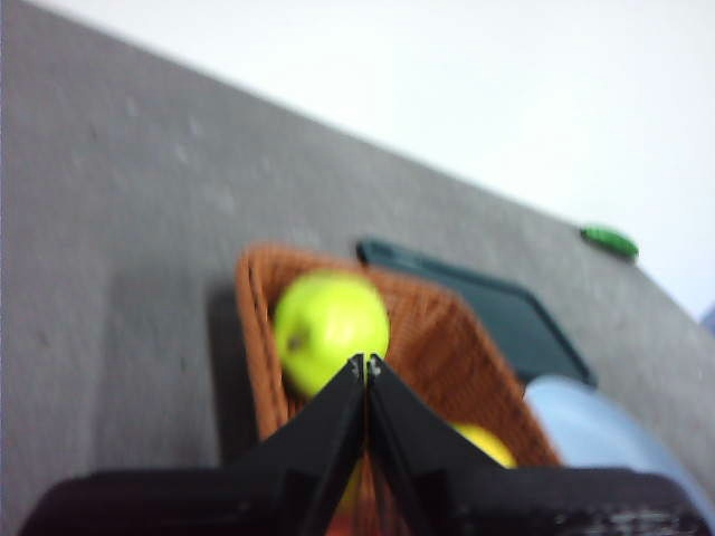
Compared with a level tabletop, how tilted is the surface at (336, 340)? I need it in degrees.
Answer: 44
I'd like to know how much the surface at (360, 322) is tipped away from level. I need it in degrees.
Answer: 27
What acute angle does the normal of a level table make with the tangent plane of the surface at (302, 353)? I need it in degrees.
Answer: 17
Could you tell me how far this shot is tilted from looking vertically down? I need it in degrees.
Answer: 62
